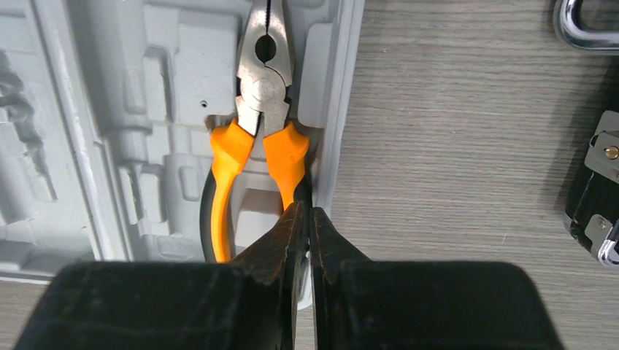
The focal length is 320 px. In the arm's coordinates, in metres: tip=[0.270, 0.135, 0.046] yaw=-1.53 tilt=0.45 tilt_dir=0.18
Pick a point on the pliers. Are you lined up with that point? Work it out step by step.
Pliers: pixel (265, 58)
Where the gripper would land: (306, 198)
Offset right in the picture ≈ -0.018 m
Offset up in the picture ≈ 0.068 m
Picture right, in the arm's axes = (cos(yaw), sin(yaw)) = (cos(-1.53), sin(-1.53)) = (0.041, -0.999)
Picture up, in the arm's axes = (-sin(yaw), cos(yaw)) = (0.999, 0.041)
Move = offset right × picture right + offset up × picture up = -0.018 × (0.041, -0.999) + 0.068 × (0.999, 0.041) = (0.067, 0.021) m
Goal = tip + move = (0.270, 0.135) + (0.067, 0.021) = (0.337, 0.156) m
Length of the move = √(0.067² + 0.021²) = 0.070 m
Lined up (within 0.02 m)? 0.070 ≥ 0.02, so no
